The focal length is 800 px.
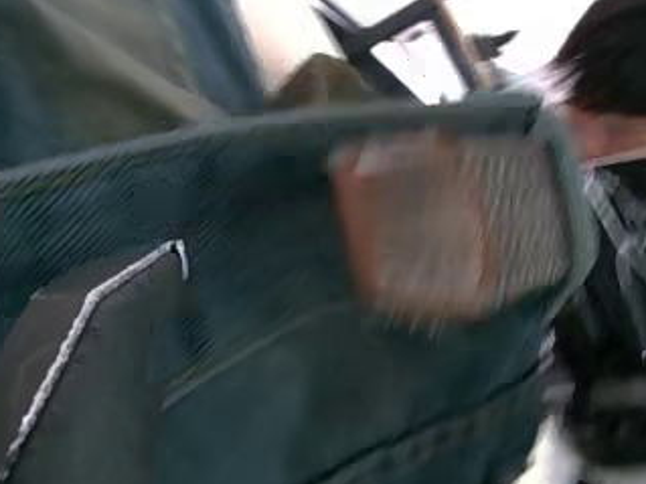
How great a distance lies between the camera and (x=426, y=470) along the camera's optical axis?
0.190 m

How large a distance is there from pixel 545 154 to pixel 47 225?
0.102 metres

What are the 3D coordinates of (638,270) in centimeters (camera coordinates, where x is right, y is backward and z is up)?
(9.2, -22.6, -0.8)

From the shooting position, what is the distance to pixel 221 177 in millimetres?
148

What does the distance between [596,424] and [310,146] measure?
0.152 m

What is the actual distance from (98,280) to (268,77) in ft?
1.072

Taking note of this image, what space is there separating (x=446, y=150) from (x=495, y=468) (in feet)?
0.313

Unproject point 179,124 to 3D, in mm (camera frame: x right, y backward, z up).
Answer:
(-46, -259, 38)

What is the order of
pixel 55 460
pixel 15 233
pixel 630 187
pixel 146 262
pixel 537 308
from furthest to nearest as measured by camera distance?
pixel 630 187 > pixel 537 308 > pixel 15 233 > pixel 146 262 > pixel 55 460

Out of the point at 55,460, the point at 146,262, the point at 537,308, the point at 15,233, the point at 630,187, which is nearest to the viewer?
the point at 55,460

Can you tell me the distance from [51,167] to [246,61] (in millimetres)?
251

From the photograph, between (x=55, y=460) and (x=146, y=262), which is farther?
(x=146, y=262)

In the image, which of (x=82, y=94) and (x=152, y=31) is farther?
(x=152, y=31)

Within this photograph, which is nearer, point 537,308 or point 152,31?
point 537,308

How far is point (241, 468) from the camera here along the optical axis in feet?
0.520

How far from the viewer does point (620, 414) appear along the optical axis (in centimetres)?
24.2

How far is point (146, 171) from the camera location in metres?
0.141

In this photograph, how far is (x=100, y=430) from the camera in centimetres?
7.6

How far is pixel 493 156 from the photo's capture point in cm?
16.1

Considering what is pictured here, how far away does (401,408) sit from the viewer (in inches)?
7.18

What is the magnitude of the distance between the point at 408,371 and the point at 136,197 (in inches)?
2.91

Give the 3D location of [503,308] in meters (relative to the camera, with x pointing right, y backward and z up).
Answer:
(0.037, -0.161, -0.014)

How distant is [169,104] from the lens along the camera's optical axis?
0.866 ft
